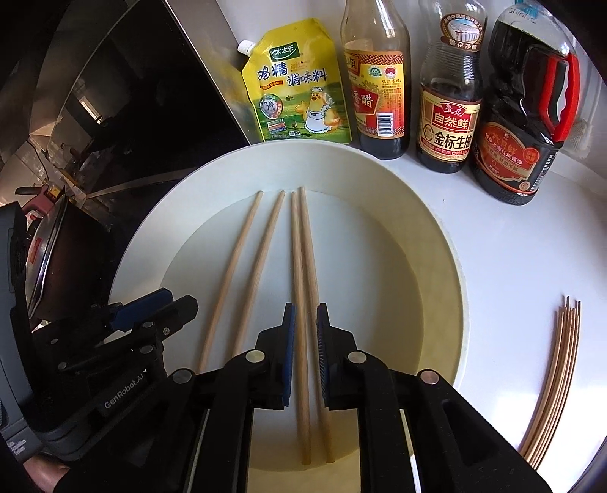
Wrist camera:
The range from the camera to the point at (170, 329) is 124 mm.
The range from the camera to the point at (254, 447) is 136 mm.
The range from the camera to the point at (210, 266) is 218 mm.
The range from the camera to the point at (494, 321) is 148 mm.
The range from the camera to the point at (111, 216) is 288 mm.
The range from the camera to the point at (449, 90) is 133 mm.
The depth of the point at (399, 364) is 141 mm.
